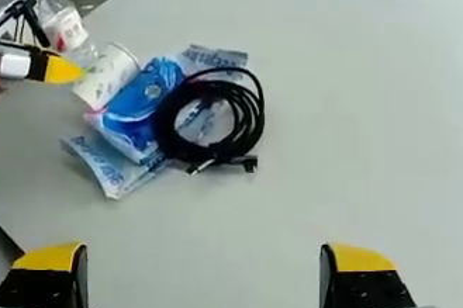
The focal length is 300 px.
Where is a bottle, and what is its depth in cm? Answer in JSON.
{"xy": [58, 14], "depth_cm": 37.5}
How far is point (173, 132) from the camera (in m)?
0.280
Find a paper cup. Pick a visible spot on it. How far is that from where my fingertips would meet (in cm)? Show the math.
Where the fingertips would meet: at (220, 235), depth ≈ 12.8 cm
Paper cup: at (117, 66), depth ≈ 34.8 cm
Ahead = object depth − fingertip depth = 34.8 − 12.8 = 22.0 cm
Right of the fingertips ≈ -10.5 cm
Down from the fingertips ≈ -11.3 cm
Straight-line distance = √(ahead² + right² + down²) = √(22.0² + (-10.5)² + (-11.3)²) = 26.9 cm
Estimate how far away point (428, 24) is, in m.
0.319
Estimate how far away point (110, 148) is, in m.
0.299
